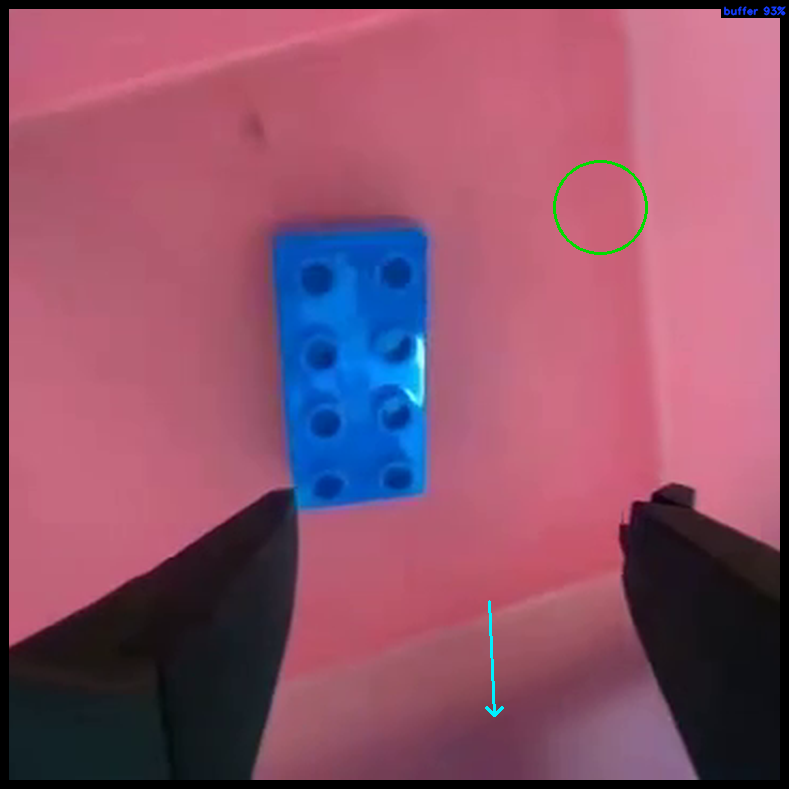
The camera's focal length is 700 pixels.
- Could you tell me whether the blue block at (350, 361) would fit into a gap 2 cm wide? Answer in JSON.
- {"answer": false}
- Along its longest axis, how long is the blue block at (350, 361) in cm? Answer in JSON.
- {"answer_cm": 6.7}
